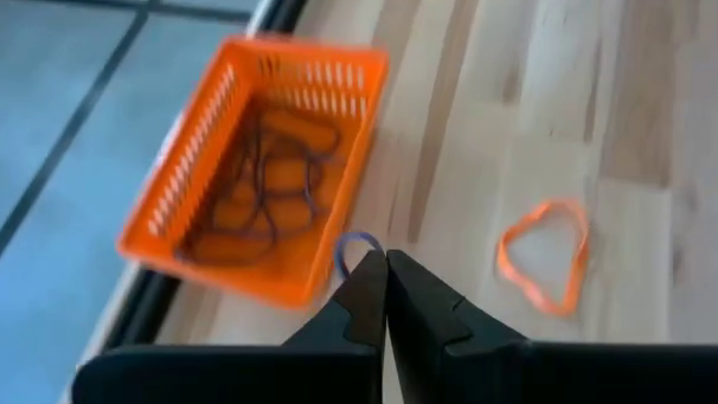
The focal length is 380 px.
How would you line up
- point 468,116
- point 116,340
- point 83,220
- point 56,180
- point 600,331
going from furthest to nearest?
point 56,180 > point 83,220 > point 468,116 > point 116,340 > point 600,331

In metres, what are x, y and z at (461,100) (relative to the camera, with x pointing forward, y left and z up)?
(0.268, -0.071, 0.071)

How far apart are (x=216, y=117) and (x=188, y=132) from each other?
0.023m

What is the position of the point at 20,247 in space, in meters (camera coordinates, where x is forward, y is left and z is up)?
(1.318, 1.191, -0.158)

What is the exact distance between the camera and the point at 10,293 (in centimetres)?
125.3

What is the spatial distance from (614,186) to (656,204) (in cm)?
2.4

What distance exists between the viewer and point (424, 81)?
0.279 m

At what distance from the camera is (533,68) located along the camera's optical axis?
27.0 cm

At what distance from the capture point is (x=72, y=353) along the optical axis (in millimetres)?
1140

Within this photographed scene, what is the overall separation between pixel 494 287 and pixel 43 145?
1.858 metres

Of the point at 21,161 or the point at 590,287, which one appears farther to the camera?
the point at 21,161

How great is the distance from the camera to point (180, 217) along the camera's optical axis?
0.761ft

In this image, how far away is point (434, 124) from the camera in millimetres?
264

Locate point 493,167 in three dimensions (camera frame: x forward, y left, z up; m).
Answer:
(0.246, -0.085, 0.022)

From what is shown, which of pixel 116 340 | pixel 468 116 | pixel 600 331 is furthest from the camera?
pixel 468 116

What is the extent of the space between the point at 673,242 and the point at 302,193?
217 mm

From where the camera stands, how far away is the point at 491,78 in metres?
0.271

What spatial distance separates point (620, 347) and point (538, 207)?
0.693 ft

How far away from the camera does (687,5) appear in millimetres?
270

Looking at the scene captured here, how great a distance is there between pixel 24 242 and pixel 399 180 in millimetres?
1622

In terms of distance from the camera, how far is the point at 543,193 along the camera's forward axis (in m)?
0.234

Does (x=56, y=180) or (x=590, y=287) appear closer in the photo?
(x=590, y=287)

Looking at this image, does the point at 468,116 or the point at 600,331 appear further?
the point at 468,116
